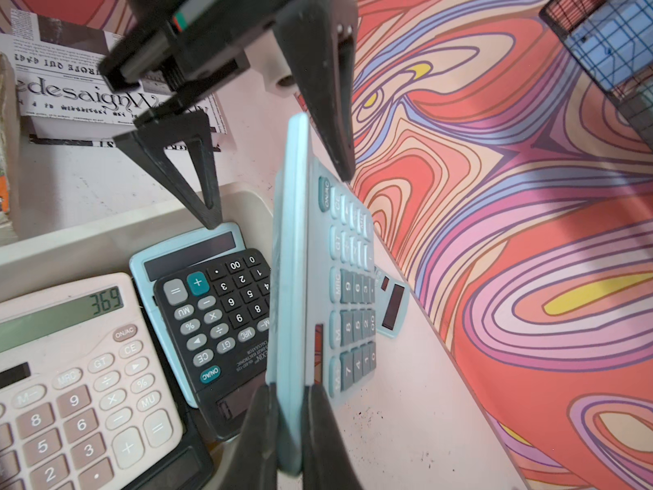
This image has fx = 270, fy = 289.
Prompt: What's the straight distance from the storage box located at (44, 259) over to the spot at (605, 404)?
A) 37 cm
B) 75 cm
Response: B) 75 cm

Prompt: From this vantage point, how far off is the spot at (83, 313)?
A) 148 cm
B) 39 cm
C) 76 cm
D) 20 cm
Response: D) 20 cm

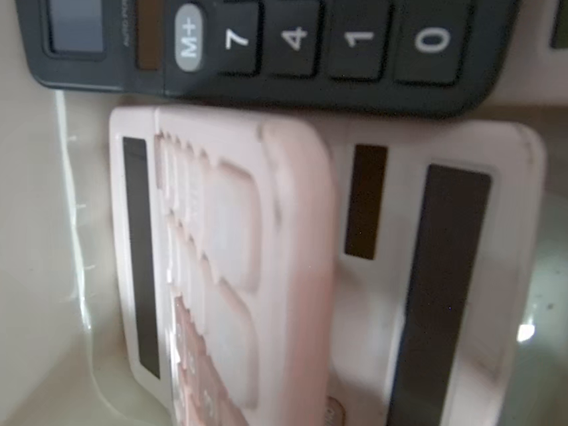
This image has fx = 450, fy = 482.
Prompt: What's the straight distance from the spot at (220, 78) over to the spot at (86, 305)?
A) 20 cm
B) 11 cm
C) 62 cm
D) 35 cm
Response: B) 11 cm

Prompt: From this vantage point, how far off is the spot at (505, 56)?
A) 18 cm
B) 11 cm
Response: B) 11 cm

